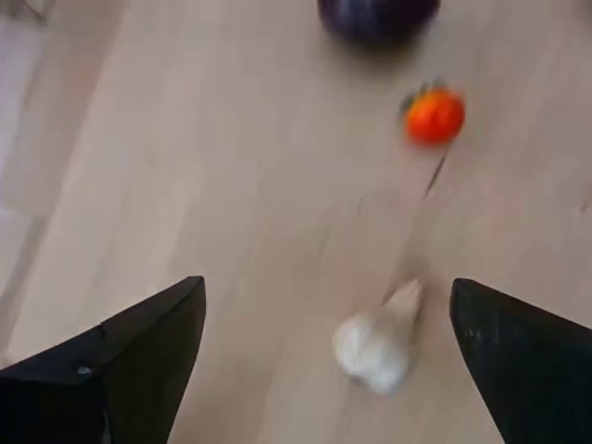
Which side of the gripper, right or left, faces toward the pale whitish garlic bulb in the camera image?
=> Right.
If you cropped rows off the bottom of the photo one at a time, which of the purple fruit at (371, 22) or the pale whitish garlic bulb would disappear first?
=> The pale whitish garlic bulb.
